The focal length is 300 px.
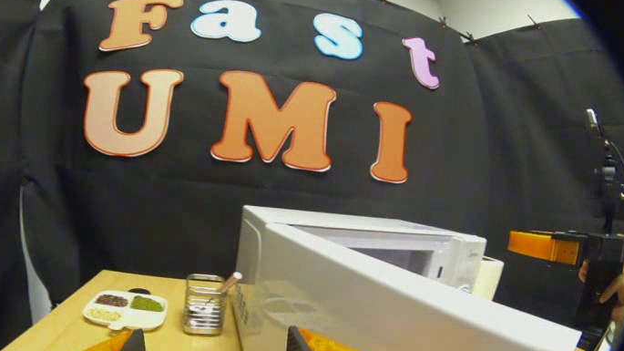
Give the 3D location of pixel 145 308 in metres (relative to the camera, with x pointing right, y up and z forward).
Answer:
(-0.301, -0.288, 0.429)

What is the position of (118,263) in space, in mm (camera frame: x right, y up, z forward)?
(-576, -305, 704)

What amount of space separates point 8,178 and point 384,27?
4.742ft

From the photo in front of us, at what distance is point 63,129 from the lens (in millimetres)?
650

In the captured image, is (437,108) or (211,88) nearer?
(211,88)

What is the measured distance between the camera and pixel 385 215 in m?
0.977

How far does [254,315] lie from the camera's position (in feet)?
1.130

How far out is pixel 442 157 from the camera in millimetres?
1065

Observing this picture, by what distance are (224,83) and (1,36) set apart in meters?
0.758

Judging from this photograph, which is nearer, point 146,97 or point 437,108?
point 146,97

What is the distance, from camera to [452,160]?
1.082 metres

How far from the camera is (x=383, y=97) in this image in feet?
3.228

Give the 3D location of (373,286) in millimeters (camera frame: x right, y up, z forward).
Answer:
(47, -81, 183)

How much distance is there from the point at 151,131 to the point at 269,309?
0.672 metres

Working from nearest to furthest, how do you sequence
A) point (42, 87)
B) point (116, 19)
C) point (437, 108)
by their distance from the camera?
point (42, 87), point (116, 19), point (437, 108)

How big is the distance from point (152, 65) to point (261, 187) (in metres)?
0.545

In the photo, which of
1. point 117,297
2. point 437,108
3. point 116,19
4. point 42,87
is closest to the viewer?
point 117,297

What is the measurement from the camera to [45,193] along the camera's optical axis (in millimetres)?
614

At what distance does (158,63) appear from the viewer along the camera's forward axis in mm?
744

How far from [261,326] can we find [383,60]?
1.033 meters

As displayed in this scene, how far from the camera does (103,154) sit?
2.250 ft

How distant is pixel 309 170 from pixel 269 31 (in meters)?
0.537

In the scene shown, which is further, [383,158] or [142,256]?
[383,158]
